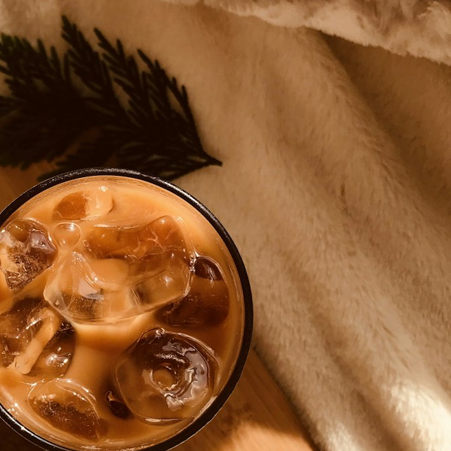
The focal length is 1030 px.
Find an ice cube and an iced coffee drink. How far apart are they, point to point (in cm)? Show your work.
Ice cube: pixel (121, 272), depth ≈ 29.8 cm
Iced coffee drink: pixel (108, 314), depth ≈ 29.5 cm
Offset in the image plane ≈ 1.2 cm
Depth offset = 29.8 − 29.5 = 0.3 cm
Distance = √(offset in the image plane² + depth offset²) = √(1.2² + 0.3²) = 1.2 cm
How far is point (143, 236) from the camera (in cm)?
29.9
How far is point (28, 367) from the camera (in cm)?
30.1
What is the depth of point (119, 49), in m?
0.343
